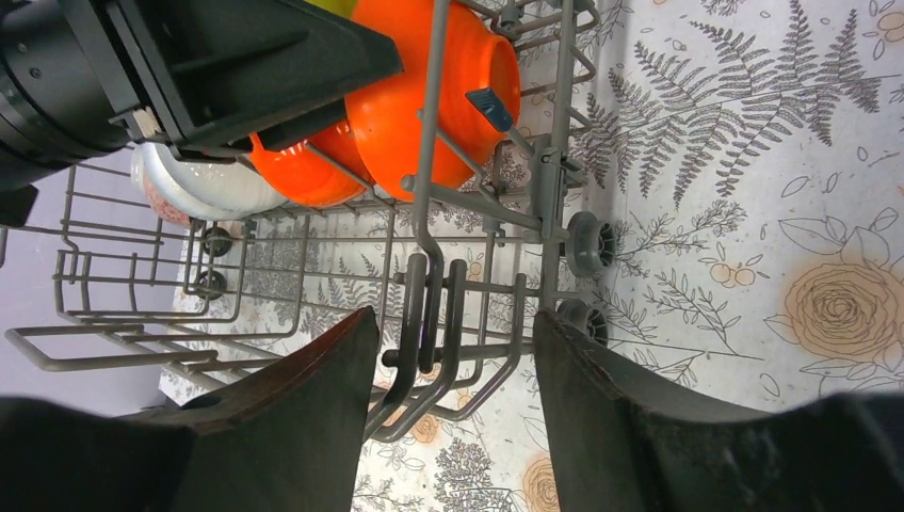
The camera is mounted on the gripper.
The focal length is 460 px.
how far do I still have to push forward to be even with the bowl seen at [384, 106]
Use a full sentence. The fingertips would come level with the bowl seen at [384, 106] after a forward move of 10.2 centimetres.
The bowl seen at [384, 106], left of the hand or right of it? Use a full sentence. Measured against the claw, the bowl seen at [384, 106] lies left.
